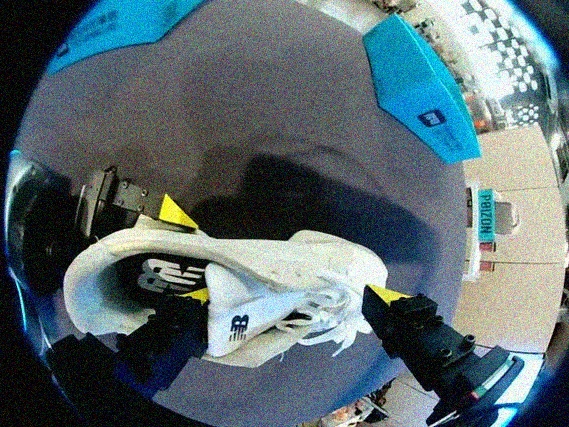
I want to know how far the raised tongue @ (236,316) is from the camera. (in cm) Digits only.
8.1

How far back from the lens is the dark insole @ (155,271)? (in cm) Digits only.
11.1

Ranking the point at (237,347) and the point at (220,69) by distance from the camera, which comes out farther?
point at (220,69)

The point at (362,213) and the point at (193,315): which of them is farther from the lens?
point at (362,213)

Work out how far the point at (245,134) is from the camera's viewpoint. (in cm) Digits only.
18.6

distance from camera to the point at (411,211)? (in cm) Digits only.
31.8

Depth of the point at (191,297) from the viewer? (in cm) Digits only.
7.9

